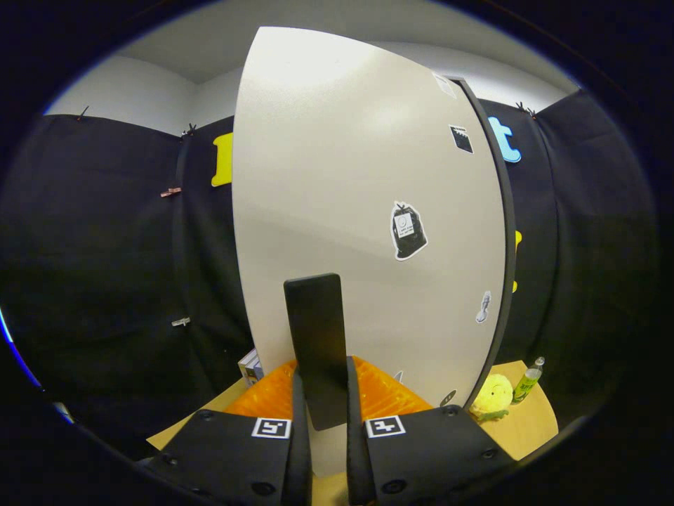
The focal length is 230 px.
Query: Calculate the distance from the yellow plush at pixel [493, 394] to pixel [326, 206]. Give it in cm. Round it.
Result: 71
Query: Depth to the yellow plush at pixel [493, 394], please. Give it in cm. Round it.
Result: 40
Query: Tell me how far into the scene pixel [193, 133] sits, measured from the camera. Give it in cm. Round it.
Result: 80
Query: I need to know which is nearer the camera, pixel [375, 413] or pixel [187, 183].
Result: pixel [375, 413]
